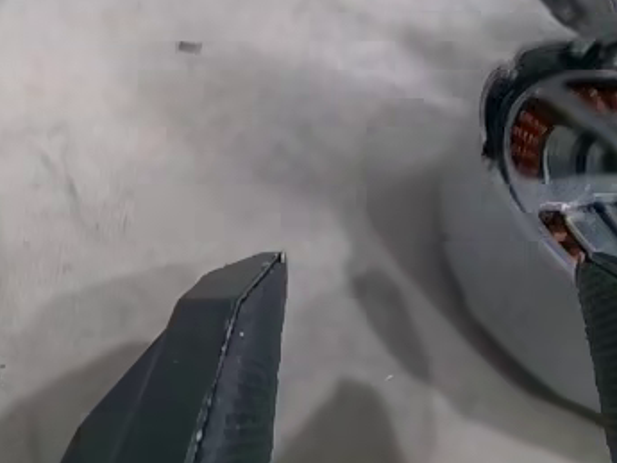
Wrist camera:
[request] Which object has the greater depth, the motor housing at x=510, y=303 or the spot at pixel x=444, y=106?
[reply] the spot at pixel x=444, y=106
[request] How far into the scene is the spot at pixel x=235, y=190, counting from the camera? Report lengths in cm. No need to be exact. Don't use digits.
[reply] fifteen centimetres
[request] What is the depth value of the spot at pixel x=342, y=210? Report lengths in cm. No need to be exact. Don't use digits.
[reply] fifteen centimetres
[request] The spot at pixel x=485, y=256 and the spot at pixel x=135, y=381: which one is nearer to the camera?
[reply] the spot at pixel x=135, y=381
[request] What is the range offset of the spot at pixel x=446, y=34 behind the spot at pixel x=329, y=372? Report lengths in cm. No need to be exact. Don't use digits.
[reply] eight centimetres
